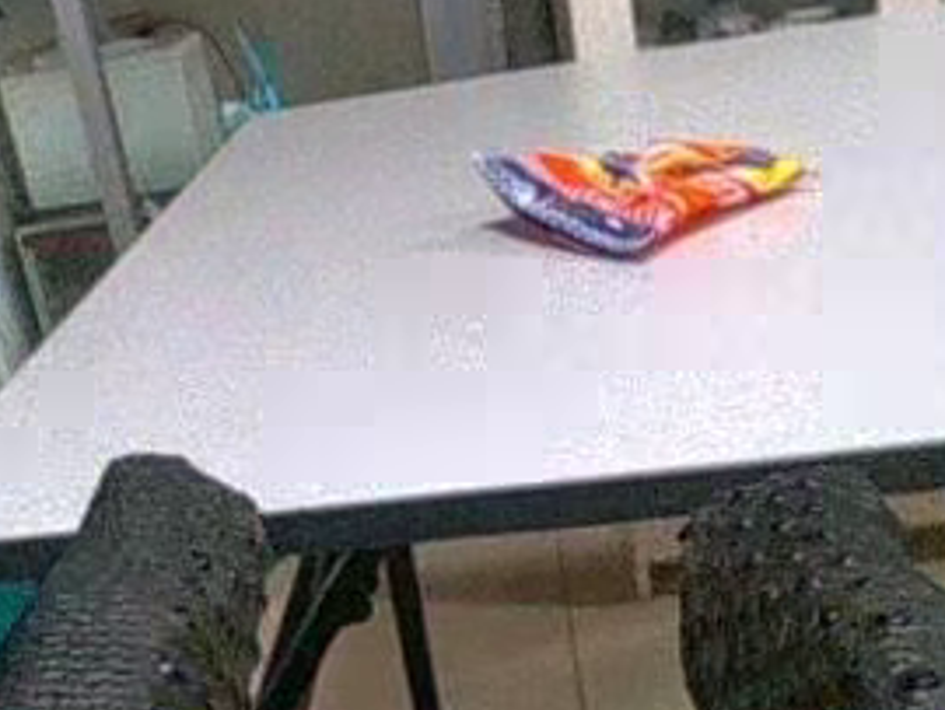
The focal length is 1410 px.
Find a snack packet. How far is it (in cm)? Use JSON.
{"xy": [621, 201], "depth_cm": 63.3}
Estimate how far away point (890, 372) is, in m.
0.460
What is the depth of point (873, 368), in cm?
46.2
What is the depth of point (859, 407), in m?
0.440
